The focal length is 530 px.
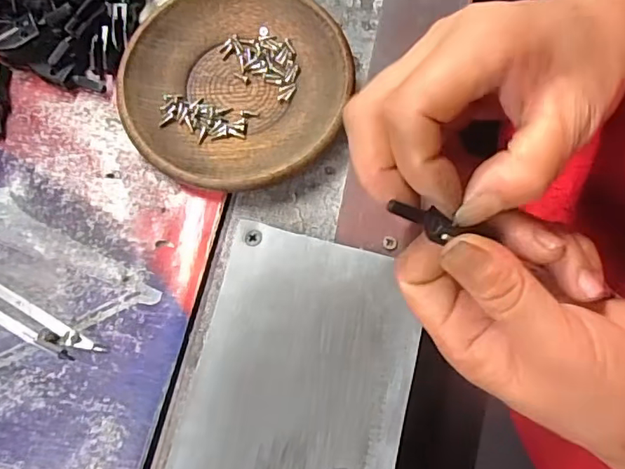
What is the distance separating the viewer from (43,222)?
27.0 centimetres

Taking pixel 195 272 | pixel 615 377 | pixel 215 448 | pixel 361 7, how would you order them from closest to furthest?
pixel 615 377 → pixel 215 448 → pixel 195 272 → pixel 361 7

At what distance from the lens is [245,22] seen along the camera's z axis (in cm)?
28.4

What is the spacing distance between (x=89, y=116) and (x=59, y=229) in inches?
2.37

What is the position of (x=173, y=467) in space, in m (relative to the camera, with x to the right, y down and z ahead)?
(-0.057, 0.096, 0.235)

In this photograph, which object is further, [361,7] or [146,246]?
[361,7]

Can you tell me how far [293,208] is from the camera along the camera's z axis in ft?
0.886

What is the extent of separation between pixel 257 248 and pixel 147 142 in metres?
0.075

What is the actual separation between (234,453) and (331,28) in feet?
0.674

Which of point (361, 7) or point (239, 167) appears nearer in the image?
point (239, 167)

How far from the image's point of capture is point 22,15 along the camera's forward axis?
0.272 meters

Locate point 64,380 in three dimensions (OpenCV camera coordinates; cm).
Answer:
(-11.1, 6.5, 25.4)

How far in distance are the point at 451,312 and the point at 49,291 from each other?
7.33 inches

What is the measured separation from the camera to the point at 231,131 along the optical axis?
27.1 cm

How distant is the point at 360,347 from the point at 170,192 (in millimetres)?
121

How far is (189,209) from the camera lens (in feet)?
0.887

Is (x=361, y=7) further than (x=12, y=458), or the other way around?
(x=361, y=7)

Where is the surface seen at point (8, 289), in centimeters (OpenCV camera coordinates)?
(-14.2, 2.5, 26.3)

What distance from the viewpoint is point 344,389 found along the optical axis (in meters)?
0.241

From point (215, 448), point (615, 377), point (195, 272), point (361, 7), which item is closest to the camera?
point (615, 377)

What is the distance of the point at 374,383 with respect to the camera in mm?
242

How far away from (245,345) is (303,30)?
16.2cm

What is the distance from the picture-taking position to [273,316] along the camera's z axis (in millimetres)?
251
